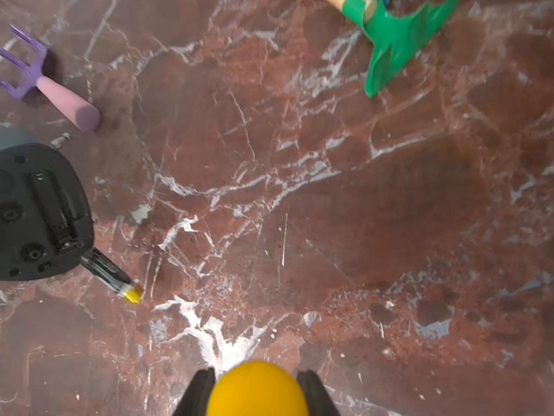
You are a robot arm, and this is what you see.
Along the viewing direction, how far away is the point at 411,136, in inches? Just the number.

7.8

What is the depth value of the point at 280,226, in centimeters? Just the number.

21.4

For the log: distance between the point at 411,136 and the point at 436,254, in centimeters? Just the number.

7.1

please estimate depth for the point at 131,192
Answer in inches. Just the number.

10.4

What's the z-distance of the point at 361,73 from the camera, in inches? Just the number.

8.5

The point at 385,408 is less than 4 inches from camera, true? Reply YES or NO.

NO

